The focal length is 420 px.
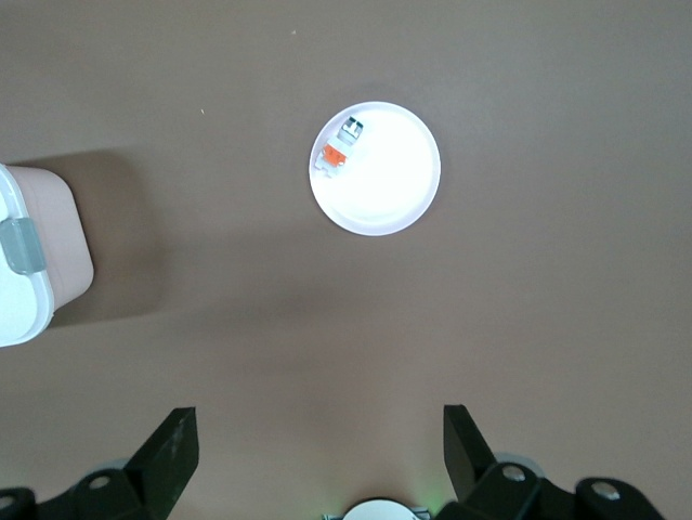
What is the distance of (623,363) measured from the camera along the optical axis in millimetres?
660

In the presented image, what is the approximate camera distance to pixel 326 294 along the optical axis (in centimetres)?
65.1

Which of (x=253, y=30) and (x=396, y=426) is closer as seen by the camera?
(x=253, y=30)

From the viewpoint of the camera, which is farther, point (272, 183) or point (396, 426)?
point (396, 426)

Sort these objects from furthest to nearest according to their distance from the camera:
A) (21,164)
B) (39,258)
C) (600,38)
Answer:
1. (21,164)
2. (600,38)
3. (39,258)

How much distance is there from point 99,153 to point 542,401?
0.790 m

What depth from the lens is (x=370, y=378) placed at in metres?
0.679

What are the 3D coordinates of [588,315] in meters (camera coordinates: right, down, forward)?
(0.377, 0.087, 0.645)

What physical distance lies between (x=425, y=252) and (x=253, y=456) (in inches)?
17.93

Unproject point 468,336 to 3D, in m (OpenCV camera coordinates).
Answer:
(0.193, 0.120, 0.658)

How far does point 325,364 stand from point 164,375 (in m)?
0.269

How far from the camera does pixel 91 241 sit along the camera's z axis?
0.643 metres

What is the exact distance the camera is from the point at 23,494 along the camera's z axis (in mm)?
99

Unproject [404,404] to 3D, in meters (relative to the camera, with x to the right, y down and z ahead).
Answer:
(0.096, 0.238, 0.687)

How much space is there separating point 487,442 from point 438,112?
21.18 inches

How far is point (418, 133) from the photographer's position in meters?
0.591

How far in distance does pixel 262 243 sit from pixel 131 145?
0.236 metres

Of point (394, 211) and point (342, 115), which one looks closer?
point (342, 115)

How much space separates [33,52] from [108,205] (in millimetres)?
228

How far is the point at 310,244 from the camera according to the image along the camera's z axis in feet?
2.082

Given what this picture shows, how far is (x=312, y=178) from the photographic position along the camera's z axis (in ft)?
1.961

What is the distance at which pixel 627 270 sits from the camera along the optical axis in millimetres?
627

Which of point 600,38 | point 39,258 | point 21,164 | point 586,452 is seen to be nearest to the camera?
point 39,258
